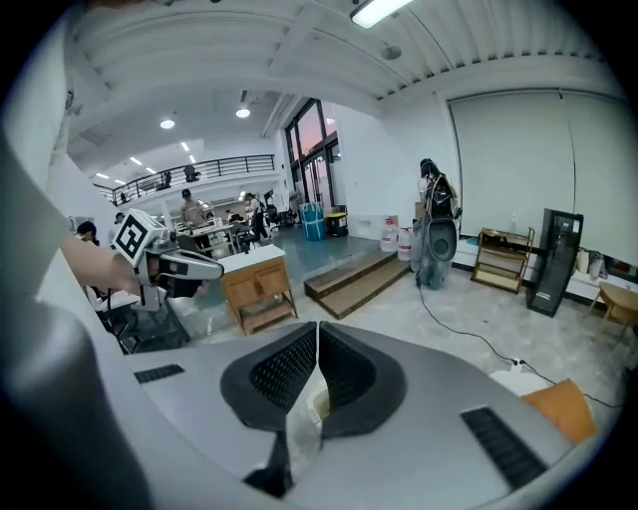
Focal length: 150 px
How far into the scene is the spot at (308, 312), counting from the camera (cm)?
163.2 centimetres

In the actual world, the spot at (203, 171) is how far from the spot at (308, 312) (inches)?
294.3 inches

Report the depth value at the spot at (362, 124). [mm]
2481 millimetres

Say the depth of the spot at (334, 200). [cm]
441.8 centimetres

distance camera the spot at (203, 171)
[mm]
5242 millimetres

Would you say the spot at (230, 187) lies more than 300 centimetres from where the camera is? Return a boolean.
True

